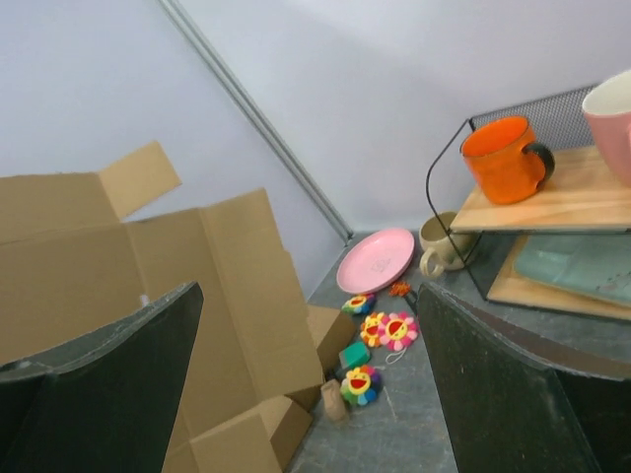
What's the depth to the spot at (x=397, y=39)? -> Around 61.0 cm.
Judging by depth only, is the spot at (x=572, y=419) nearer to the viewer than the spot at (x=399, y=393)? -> Yes.
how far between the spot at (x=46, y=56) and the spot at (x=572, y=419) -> Around 92.2 cm.
